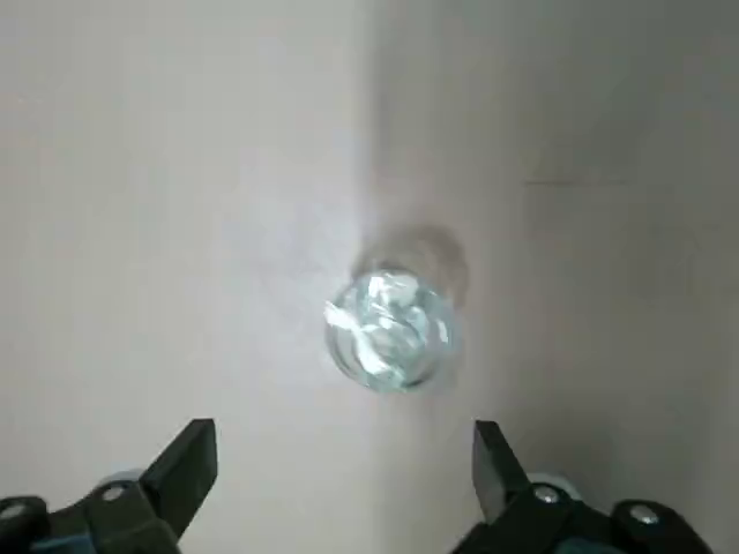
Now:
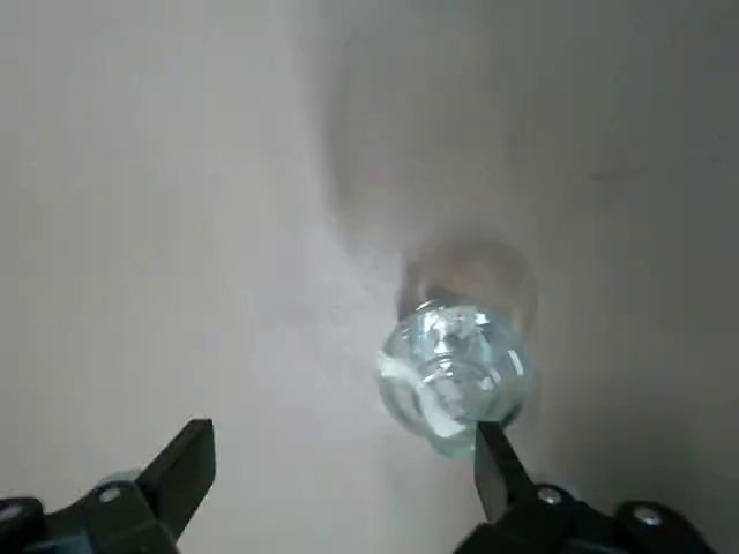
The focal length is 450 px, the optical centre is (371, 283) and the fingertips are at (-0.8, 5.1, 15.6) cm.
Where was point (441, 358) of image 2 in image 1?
[381, 315]
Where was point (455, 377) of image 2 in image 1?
[389, 331]
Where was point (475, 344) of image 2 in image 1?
[411, 309]
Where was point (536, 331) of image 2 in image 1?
[466, 307]
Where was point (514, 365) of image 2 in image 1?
[440, 331]
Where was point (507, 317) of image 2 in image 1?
[442, 292]
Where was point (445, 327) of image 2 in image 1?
[388, 291]
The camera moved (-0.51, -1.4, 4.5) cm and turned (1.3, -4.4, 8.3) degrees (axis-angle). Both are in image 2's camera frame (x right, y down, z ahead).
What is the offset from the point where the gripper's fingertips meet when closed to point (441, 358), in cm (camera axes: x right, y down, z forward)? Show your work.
Match in image 1: (381, 315)
Lens distortion: small
Without the rotation = (381, 315) rotated by (-1.3, 4.4, -8.3) degrees = (421, 321)
Shift in y = 321 - 358 = -37 px
Pixels from centre = 321 - 283 = 38 px
Depth = (focal length * move down - pixels from centre * move ahead) / shift = (450 * (-1.4) - 38 * 4.5) / (-37) = (-630 - 171) / (-37) = -801 / (-37) = 21.6 cm
Right of the camera = (x - centre x) * depth / focal length = (441 - 371) * 21.6 / 450 = 3.4 cm
Down from the camera = (y - centre y) * depth / focal length = (358 - 283) * 21.6 / 450 = 3.6 cm
Offset = (right, down, depth) - fingertips = (3.4, 3.6, 21.6) - (-0.8, 5.1, 15.6) = (4.2, -1.5, 6.0) cm
Between the fingers? no
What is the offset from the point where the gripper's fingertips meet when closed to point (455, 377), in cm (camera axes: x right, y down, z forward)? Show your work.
Match in image 1: (389, 331)
Lens distortion: small
Without the rotation = (389, 331) rotated by (-1.3, 4.4, -8.3) degrees = (431, 336)
Shift in y = 336 - 377 = -41 px
Pixels from centre = 336 - 283 = 53 px
Depth = (focal length * move down - pixels from centre * move ahead) / shift = (450 * (-1.4) - 53 * 4.5) / (-41) = (-630 - 238.5) / (-41) = -868.5 / (-41) = 21.2 cm
Right of the camera = (x - centre x) * depth / focal length = (455 - 371) * 21.2 / 450 = 4.0 cm
Down from the camera = (y - centre y) * depth / focal length = (377 - 283) * 21.2 / 450 = 4.4 cm
Offset = (right, down, depth) - fingertips = (4.0, 4.4, 21.2) - (-0.8, 5.1, 15.6) = (4.8, -0.7, 5.6) cm
Between the fingers? no
